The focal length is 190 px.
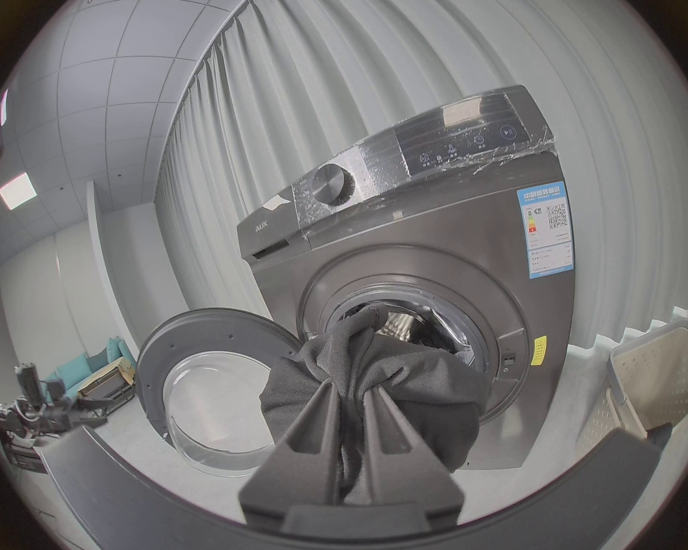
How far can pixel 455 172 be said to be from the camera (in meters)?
0.188

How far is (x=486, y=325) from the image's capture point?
241mm

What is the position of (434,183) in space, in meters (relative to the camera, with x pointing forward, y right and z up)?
(0.207, 0.108, 0.111)

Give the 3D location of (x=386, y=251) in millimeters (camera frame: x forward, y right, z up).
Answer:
(278, 62, 35)

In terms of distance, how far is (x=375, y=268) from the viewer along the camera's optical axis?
0.299 m

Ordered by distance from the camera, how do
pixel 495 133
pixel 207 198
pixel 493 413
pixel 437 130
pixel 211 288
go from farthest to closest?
pixel 211 288
pixel 207 198
pixel 493 413
pixel 437 130
pixel 495 133

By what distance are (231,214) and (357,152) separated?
4.458ft

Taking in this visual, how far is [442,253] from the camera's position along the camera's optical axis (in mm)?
238

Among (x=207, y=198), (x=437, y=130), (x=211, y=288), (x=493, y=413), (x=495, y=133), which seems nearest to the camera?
(x=495, y=133)

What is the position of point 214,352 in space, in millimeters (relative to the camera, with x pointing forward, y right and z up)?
(333, -264, -157)

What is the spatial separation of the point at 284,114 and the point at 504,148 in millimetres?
1097

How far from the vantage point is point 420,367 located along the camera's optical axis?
79mm

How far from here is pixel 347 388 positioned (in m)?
0.074

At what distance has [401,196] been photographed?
232 millimetres

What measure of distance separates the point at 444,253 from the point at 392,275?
0.281 ft

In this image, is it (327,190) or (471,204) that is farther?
(327,190)

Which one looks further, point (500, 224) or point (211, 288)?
point (211, 288)

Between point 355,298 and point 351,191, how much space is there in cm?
17.2

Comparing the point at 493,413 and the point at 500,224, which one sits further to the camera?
the point at 493,413

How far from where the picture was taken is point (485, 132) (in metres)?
0.156

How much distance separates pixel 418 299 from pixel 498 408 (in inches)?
11.17

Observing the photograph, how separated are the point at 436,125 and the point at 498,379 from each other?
15.52 inches

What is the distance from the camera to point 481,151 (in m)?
0.164
